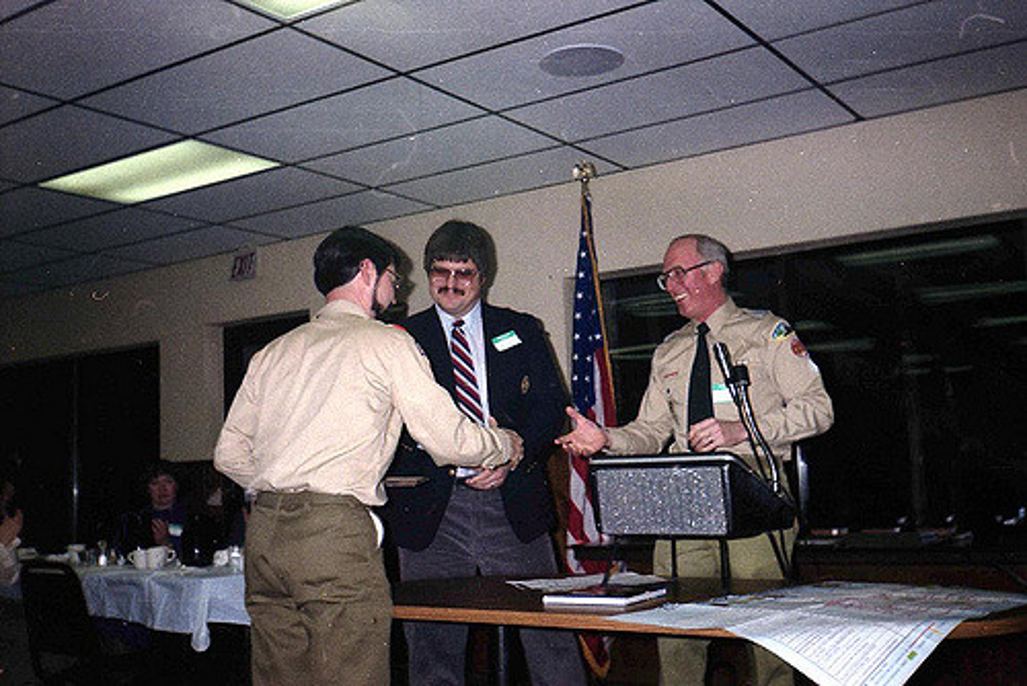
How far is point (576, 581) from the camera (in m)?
1.95
